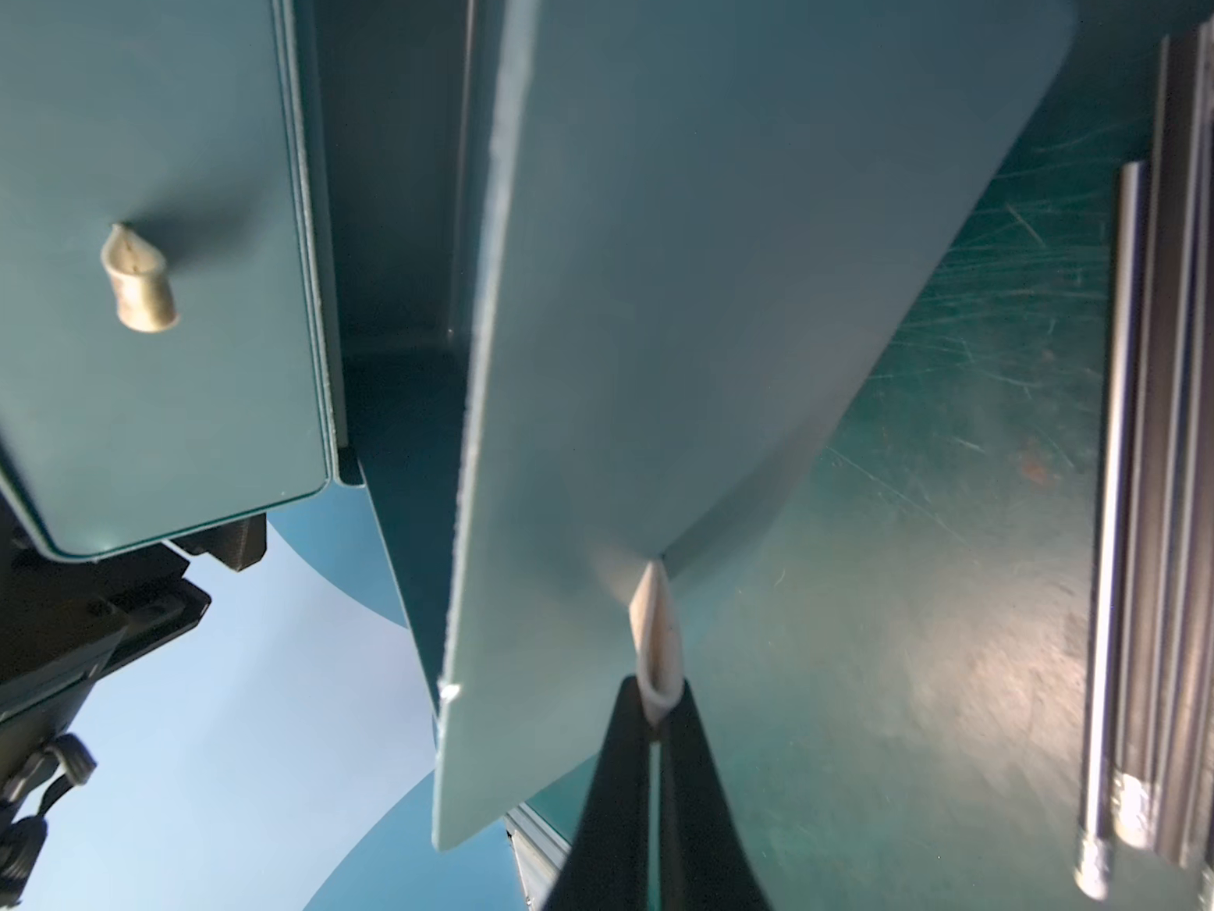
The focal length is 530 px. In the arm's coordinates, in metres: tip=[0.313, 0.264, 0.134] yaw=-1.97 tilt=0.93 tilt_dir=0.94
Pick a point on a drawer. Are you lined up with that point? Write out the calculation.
Drawer: at (91, 102)
Spot straight below the gripper: (961, 529)
Error right in the picture ~ -0.103 m
Error up in the picture ~ 0.103 m
Picture right, in the arm's axes = (cos(yaw), sin(yaw)) = (cos(-1.97), sin(-1.97)) = (-0.389, -0.921)
Picture up, in the arm's axes = (-sin(yaw), cos(yaw)) = (0.921, -0.389)
Move = error right * picture right + error up * picture up = -0.103 * (-0.389, -0.921) + 0.103 * (0.921, -0.389) = (0.135, 0.055) m
Target = tip + move = (0.313, 0.264) + (0.135, 0.055) = (0.448, 0.319) m
Distance to move = sqrt(0.135**2 + 0.055**2) = 0.146 m
Lined up (within 0.02 m)? 0.146 >= 0.02, so no
